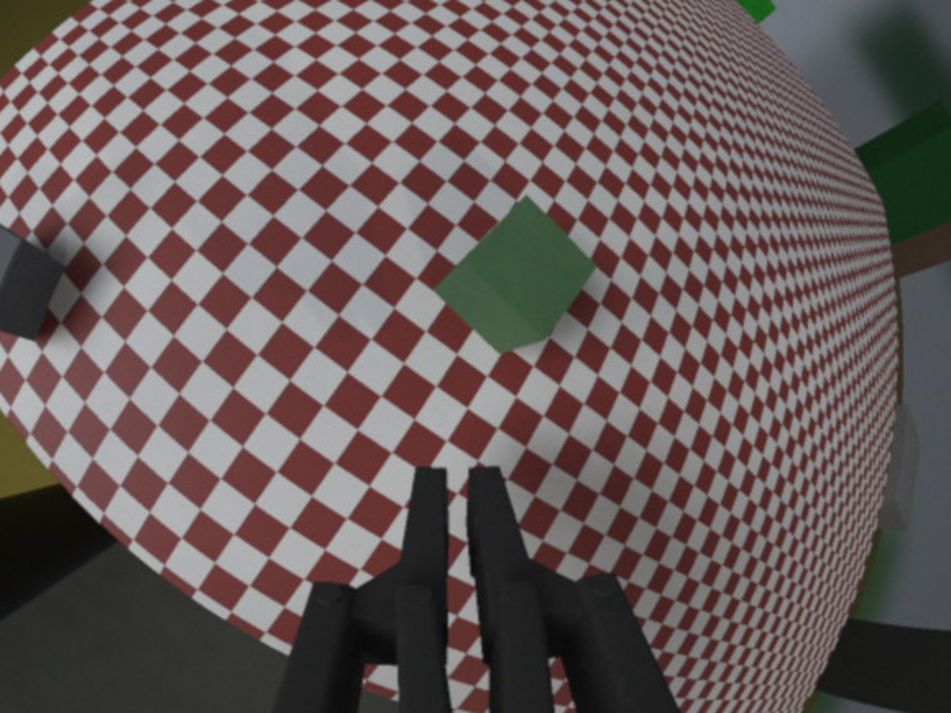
1. How far forward along the tool axis does the cube seen at <518, 280> sit relative to the gripper's fingertips?
(a) 2 in (b) 3 in
a
2. What about the cube seen at <4, 280>, within 3 in of the jaw tips?
(a) Yes (b) No
b
3. how far is point <493, 38> away from the gripper tips
(a) 4 in (b) 6 in (c) 9 in
c
4. You're looking through the wrist camera. How would you move to aim straight at the cube seen at <518, 280>?
(a) right by 1 in / up by 2 in (b) right by 1 in / down by 2 in (c) left by 1 in / down by 2 in (d) left by 1 in / up by 2 in
a
5. Is point <643, 263> to the gripper's left or to its right?
(a) left (b) right
b
6. Are the gripper fingertips closer than 4 in to point <572, 125>?
(a) Yes (b) No
b
7. Should the gripper go up or down in the onboard camera view so it's aimed squarely at point <643, 263>?
(a) down (b) up
b
8. What's the distance to point <643, 263> from the camera position?
(a) 8 in (b) 12 in
a
